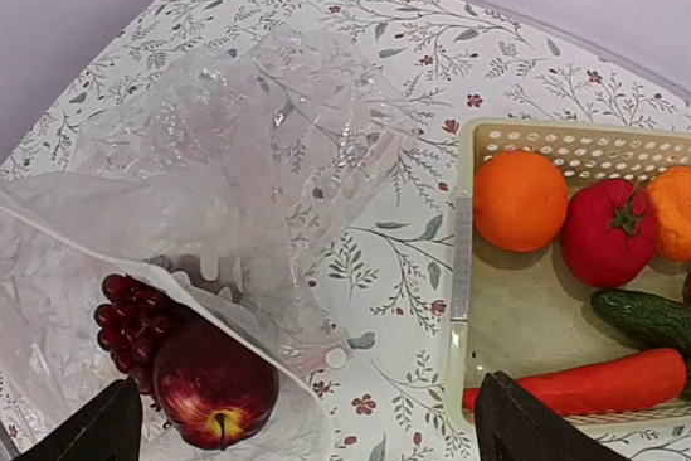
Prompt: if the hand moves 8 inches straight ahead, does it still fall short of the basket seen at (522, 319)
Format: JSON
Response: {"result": false}

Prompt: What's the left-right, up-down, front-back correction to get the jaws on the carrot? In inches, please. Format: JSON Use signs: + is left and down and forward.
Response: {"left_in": -9.2, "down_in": 4.9, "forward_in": 2.7}

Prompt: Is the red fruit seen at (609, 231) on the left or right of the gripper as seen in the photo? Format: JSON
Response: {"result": "right"}

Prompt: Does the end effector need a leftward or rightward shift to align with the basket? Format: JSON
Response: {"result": "right"}

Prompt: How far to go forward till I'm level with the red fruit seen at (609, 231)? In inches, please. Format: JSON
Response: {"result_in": 5.6}

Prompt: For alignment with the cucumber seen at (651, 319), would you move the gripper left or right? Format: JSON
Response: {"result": "right"}

